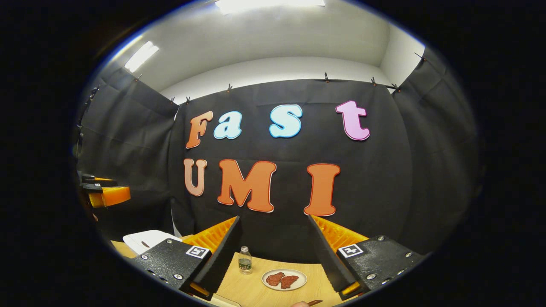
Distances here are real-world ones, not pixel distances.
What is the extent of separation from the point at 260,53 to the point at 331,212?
211.8 centimetres

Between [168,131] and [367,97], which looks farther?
[168,131]

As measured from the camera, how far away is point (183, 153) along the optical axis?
34.42 inches

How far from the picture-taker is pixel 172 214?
768mm

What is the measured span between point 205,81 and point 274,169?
5.288ft

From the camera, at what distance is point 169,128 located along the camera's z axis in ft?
3.132

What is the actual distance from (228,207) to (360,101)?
107.2cm

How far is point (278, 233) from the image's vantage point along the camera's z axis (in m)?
0.609

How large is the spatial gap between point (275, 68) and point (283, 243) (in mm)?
1792

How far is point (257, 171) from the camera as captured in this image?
2.330ft

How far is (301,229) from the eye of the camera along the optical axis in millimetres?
587

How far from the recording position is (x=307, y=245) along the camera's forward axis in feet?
1.810

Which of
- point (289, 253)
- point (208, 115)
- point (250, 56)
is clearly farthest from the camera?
point (250, 56)

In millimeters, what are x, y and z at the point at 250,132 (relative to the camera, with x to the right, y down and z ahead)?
(-138, -154, 776)

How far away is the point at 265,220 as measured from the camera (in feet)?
2.116

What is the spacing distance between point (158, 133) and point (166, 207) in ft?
2.231

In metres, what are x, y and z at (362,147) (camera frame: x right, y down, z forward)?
(0.461, -0.052, 0.605)

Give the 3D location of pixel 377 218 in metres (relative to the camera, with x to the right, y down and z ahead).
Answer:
(0.534, 0.368, 0.485)

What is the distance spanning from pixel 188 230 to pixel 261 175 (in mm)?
763

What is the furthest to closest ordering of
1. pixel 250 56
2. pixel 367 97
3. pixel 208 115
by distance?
pixel 250 56 > pixel 208 115 > pixel 367 97

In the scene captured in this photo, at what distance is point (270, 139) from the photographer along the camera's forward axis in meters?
0.735

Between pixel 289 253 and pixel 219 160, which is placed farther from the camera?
pixel 219 160
